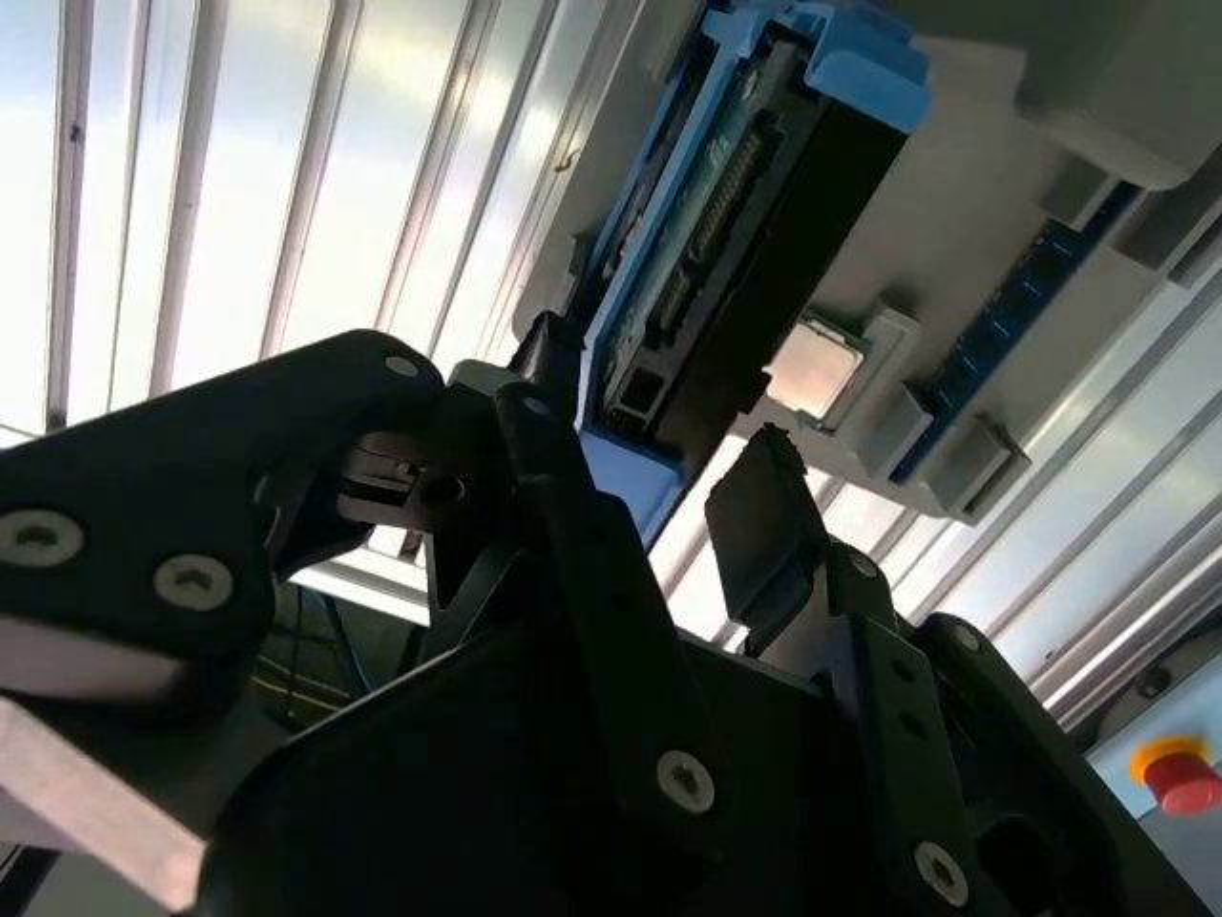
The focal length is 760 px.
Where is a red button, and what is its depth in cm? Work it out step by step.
Position in the image: (1180, 778)
Edge pixels: (1158, 799), (1209, 768)
Span in pixels = √((1209 − 1158)² + (799 − 768)²) = 60 px
Physical span ≈ 2.7 cm
Distance from the camera = focal length × physical span ÷ span in pixels = 760 × 2.7 ÷ 60 = 34.2 cm
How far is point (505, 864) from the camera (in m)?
0.060
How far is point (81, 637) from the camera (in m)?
0.056
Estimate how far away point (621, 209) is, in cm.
24.3
